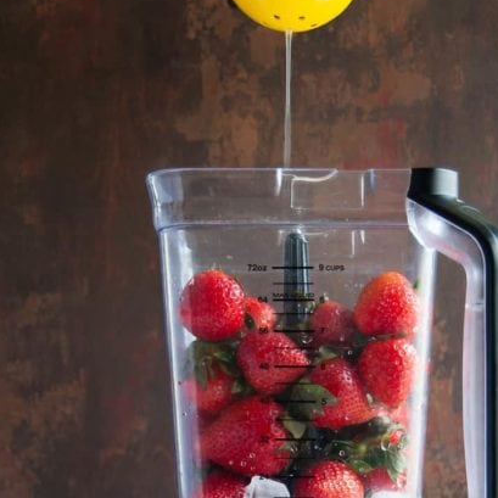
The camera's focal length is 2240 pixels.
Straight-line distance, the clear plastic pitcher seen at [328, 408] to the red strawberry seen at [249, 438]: 4 centimeters.
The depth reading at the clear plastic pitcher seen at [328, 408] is 101 centimeters.
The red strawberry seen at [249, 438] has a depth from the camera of 101 centimeters.
